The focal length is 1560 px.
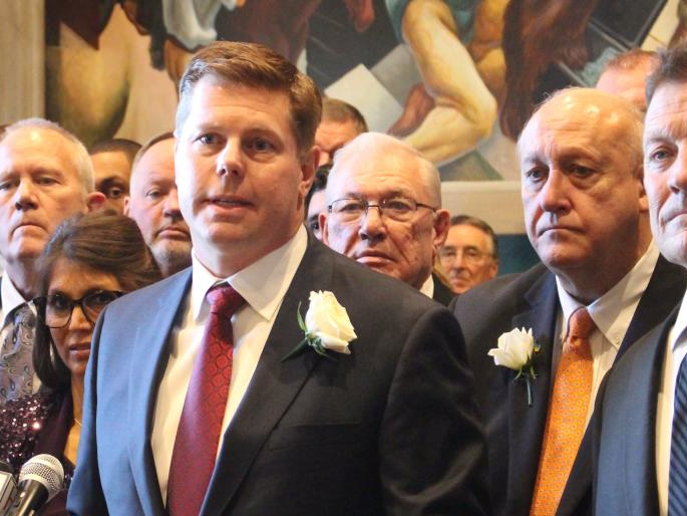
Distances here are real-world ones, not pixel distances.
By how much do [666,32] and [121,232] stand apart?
5148 millimetres

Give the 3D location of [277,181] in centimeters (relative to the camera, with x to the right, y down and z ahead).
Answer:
(-13, -15, 314)

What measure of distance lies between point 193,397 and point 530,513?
35.3 inches

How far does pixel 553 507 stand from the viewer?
3.48 m

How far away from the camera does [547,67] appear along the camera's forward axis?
8.68 m

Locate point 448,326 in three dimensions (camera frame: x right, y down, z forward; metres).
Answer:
(0.20, 0.13, 3.04)

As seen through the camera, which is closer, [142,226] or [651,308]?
[651,308]

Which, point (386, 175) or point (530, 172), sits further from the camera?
point (386, 175)

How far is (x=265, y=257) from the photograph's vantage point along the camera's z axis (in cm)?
317

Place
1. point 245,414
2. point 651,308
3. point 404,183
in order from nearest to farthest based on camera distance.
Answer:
point 245,414, point 651,308, point 404,183

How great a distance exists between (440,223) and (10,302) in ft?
4.57

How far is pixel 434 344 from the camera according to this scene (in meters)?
3.00

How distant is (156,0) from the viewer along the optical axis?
29.6 feet

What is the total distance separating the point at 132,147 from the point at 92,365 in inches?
126

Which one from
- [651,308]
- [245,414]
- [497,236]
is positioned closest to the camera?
[245,414]

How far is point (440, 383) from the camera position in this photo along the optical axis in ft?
9.82

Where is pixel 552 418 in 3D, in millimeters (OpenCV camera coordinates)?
(477, 367, 3601)

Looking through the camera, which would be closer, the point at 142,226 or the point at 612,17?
the point at 142,226

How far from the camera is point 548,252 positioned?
12.2 ft

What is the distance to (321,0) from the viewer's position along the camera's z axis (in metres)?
8.87

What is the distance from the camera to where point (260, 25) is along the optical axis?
894 cm

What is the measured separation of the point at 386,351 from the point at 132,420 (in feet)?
1.74

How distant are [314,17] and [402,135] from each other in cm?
84
